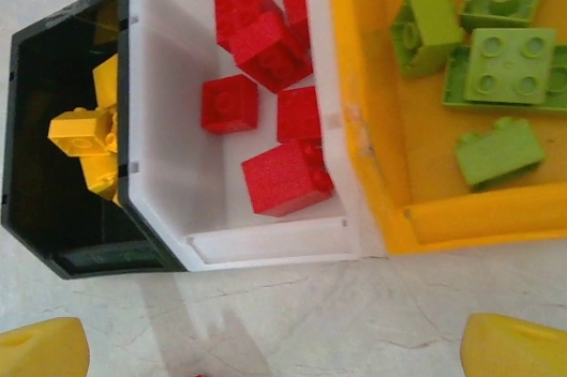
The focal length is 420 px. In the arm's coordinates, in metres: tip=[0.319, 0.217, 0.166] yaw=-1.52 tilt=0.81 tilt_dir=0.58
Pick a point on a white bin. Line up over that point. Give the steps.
White bin: pixel (177, 172)
Where the gripper would land: (406, 297)
Gap right in the picture ≈ -0.115 m
Gap up in the picture ≈ 0.071 m
Picture right, in the arm's axes = (cos(yaw), sin(yaw)) = (cos(-1.52), sin(-1.52)) = (0.051, -0.999)
Picture up, in the arm's axes = (-sin(yaw), cos(yaw)) = (0.999, 0.051)
Move = gap right · picture right + gap up · picture up = -0.115 · (0.051, -0.999) + 0.071 · (0.999, 0.051) = (0.065, 0.119) m
New position = tip + move = (0.319, 0.217) + (0.065, 0.119) = (0.384, 0.336) m
Distance to move = √(0.065² + 0.119²) = 0.136 m
Lined up already (within 0.02 m)? 0.136 ≥ 0.02, so no
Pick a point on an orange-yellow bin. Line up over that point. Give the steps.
Orange-yellow bin: pixel (507, 208)
Where the gripper would land: (406, 297)
Gap right in the picture ≈ 0.051 m
Gap up in the picture ≈ 0.038 m
Picture right, in the arm's axes = (cos(yaw), sin(yaw)) = (cos(-1.52), sin(-1.52)) = (0.051, -0.999)
Picture up, in the arm's axes = (-sin(yaw), cos(yaw)) = (0.999, 0.051)
Move = gap right · picture right + gap up · picture up = 0.051 · (0.051, -0.999) + 0.038 · (0.999, 0.051) = (0.041, -0.049) m
New position = tip + move = (0.319, 0.217) + (0.041, -0.049) = (0.360, 0.168) m
Distance to move = √(0.041² + (-0.049)²) = 0.064 m
Lined up already (within 0.02 m)? 0.064 ≥ 0.02, so no
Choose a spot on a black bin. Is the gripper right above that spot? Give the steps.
Black bin: pixel (41, 178)
Where the gripper would land: (406, 297)
Gap right in the picture ≈ -0.236 m
Gap up in the picture ≈ 0.081 m
Picture right, in the arm's axes = (cos(yaw), sin(yaw)) = (cos(-1.52), sin(-1.52)) = (0.051, -0.999)
Picture up, in the arm's axes = (-sin(yaw), cos(yaw)) = (0.999, 0.051)
Move = gap right · picture right + gap up · picture up = -0.236 · (0.051, -0.999) + 0.081 · (0.999, 0.051) = (0.069, 0.240) m
New position = tip + move = (0.319, 0.217) + (0.069, 0.240) = (0.388, 0.457) m
Distance to move = √(0.069² + 0.240²) = 0.250 m
Lined up (within 0.02 m)? 0.250 ≥ 0.02, so no
